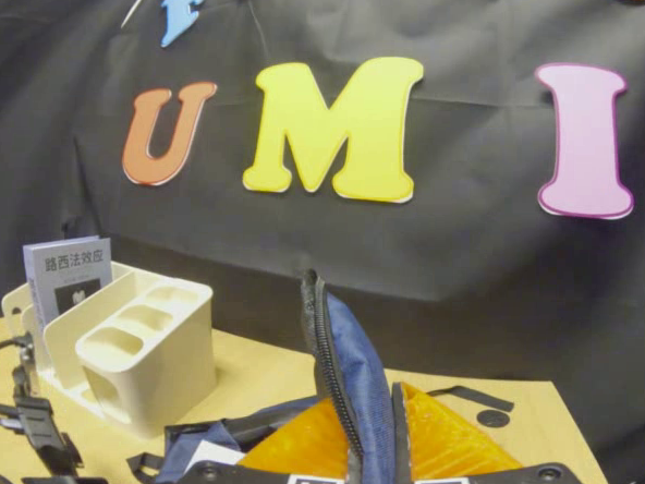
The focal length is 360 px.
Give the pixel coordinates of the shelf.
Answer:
[132, 349]

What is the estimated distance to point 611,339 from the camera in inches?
16.77

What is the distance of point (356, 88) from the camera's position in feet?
1.998

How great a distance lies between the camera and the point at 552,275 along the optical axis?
467mm

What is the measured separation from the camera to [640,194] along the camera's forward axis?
383mm

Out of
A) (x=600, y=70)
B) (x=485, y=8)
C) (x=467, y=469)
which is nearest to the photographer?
(x=467, y=469)

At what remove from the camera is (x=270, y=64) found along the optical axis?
0.701 m

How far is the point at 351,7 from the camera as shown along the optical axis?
2.028ft

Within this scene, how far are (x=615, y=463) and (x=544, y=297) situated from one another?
18.70 inches

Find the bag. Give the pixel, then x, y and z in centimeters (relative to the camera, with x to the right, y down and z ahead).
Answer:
(356, 376), at (1.1, 5.3, 11.6)

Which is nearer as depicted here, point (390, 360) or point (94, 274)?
point (94, 274)

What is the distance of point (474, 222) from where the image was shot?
51.5cm

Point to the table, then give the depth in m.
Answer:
(252, 371), 0.592 m

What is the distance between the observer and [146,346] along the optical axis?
0.353m

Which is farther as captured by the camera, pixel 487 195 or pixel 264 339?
pixel 264 339

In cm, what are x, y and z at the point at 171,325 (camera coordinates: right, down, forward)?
(-18.8, 11.1, 40.1)

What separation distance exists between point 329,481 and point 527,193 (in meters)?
0.529

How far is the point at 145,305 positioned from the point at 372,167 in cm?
44.0

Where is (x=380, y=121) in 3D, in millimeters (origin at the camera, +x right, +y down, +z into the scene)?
(96, -241, 590)

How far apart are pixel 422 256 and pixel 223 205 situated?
0.430 m
